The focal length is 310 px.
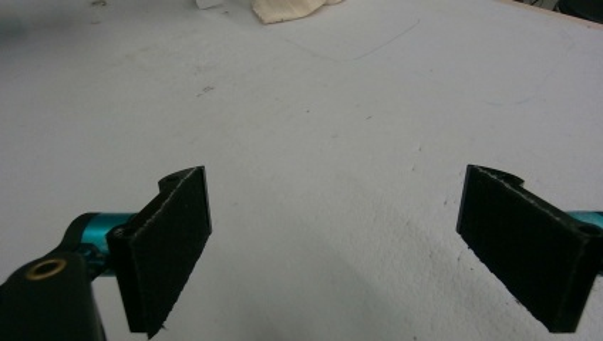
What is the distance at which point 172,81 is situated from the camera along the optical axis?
0.25 metres

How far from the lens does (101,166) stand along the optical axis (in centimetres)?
18.8

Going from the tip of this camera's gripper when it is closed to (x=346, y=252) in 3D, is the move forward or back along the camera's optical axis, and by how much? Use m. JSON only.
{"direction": "forward", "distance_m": 0.038}

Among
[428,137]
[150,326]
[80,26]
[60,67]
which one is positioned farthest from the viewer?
[80,26]

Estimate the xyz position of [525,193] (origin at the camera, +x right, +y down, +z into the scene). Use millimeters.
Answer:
(55, 6, 75)

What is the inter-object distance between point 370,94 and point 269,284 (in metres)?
0.16

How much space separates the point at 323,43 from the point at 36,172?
243mm

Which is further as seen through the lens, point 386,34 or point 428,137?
point 386,34

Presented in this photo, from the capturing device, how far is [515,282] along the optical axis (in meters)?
0.08

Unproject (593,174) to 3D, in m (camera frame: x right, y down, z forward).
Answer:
(0.177, 0.002, 0.186)

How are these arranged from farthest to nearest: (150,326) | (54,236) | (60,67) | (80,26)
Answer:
(80,26), (60,67), (54,236), (150,326)

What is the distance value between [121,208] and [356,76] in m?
0.20

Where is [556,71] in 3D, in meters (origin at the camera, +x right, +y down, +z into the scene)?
(0.218, -0.084, 0.262)

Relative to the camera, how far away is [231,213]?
16.6 centimetres

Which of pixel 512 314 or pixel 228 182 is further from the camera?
pixel 228 182

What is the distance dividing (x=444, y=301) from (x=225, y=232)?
0.11m

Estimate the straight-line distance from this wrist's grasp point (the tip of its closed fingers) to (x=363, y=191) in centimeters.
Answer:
6.9

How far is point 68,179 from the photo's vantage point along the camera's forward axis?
0.595ft

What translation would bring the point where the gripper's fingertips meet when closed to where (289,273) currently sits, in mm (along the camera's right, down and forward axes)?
(-14, 42, 31)

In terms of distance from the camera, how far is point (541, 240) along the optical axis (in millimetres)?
69

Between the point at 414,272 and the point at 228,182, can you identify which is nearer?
the point at 414,272

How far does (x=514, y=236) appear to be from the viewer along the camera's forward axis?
77 millimetres

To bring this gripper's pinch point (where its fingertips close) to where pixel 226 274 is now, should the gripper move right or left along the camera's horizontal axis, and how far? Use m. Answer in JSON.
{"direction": "left", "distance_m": 0.043}

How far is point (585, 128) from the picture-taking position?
0.21 m

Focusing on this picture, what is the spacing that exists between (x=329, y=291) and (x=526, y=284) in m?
0.08

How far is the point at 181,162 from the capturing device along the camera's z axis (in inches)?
7.48

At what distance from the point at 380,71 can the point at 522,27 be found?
18.4 centimetres
